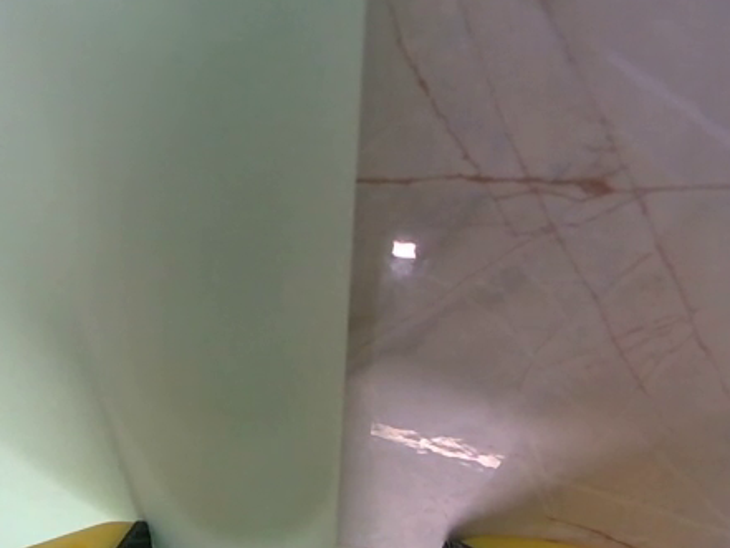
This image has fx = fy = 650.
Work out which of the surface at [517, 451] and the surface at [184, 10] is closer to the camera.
The surface at [184, 10]
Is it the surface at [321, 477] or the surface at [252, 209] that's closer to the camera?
The surface at [252, 209]
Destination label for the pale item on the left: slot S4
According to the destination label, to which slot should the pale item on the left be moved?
The pale item should be moved to slot S4.
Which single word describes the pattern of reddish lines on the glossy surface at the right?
Veined
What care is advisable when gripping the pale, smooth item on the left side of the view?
Grip gently by the edge
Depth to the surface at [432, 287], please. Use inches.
2.6 inches
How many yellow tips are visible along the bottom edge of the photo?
There are two yellow tips visible.
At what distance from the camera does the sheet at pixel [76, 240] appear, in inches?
2.8 inches
